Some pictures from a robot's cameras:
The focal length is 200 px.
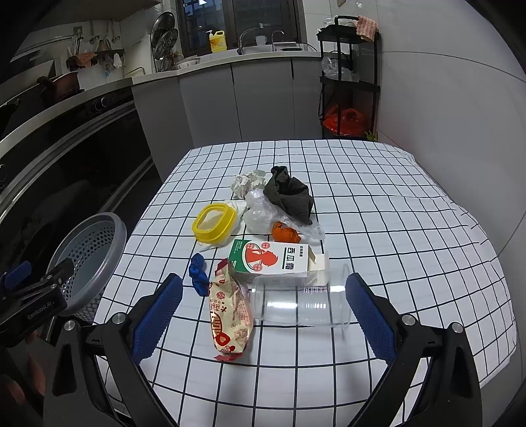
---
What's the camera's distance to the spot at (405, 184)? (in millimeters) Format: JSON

{"answer_mm": 373}

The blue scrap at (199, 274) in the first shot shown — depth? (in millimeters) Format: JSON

{"answer_mm": 236}

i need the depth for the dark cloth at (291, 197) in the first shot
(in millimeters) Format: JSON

{"answer_mm": 290}

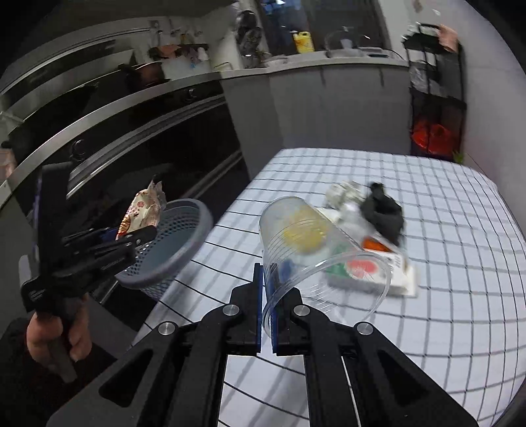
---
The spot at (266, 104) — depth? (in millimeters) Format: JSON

{"answer_mm": 1097}

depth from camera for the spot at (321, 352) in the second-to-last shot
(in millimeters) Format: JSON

{"answer_mm": 173}

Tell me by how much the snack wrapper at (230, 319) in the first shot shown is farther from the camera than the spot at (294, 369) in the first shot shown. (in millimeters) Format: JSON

{"answer_mm": 33}

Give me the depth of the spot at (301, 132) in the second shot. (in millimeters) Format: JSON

{"answer_mm": 1248}

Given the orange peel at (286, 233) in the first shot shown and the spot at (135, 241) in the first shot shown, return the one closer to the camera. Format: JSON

{"answer": "orange peel at (286, 233) in the first shot shown"}

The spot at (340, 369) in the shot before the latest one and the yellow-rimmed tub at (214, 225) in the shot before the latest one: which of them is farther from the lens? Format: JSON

{"answer": "yellow-rimmed tub at (214, 225) in the shot before the latest one"}

